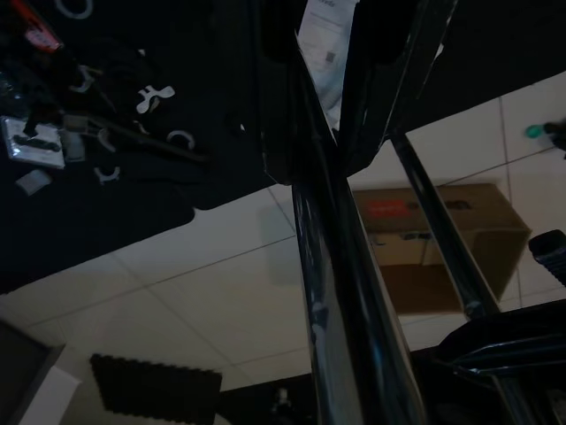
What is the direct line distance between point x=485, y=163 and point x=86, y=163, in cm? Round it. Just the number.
88

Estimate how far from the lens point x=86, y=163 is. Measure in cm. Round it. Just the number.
75

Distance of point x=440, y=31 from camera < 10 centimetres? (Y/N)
Y

